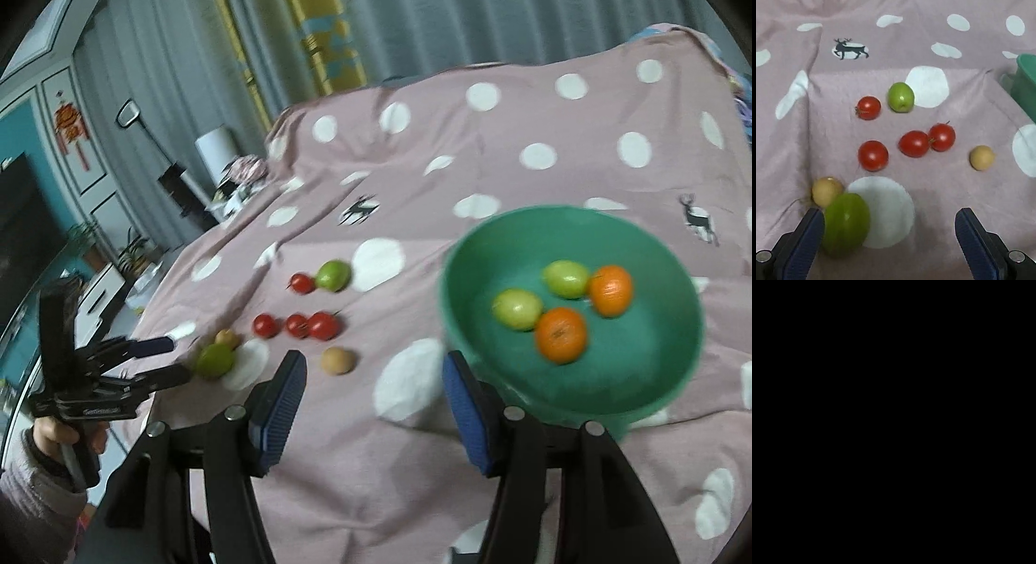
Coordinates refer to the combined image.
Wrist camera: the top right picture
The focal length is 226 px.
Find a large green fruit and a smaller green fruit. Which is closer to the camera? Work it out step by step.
Large green fruit: at (846, 223), depth ≈ 14.7 cm
Smaller green fruit: at (901, 96), depth ≈ 26.7 cm
Depths: 14.7 < 26.7
Closer: large green fruit
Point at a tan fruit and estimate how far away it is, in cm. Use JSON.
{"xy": [828, 190], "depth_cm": 17.5}
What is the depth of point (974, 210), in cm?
19.9
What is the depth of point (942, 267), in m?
0.160
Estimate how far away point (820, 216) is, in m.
0.105
